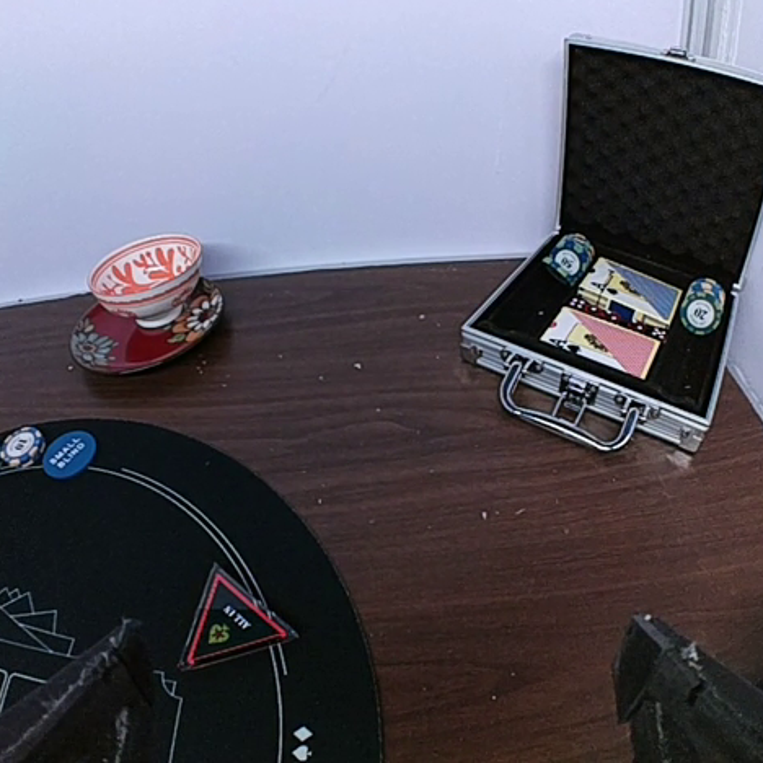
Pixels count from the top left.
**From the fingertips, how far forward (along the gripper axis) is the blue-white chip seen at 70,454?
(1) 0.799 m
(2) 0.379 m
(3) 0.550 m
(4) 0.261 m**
(4) 0.261 m

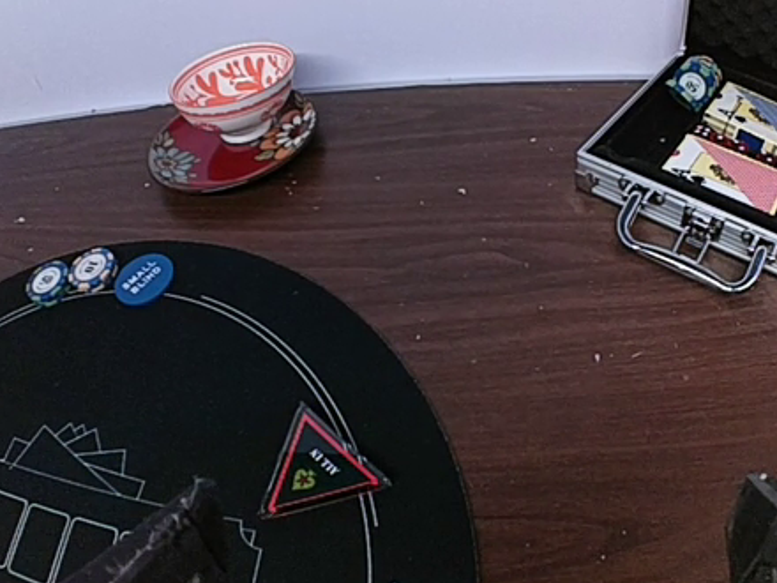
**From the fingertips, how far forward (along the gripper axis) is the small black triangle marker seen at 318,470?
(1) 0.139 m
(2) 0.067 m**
(1) 0.139 m

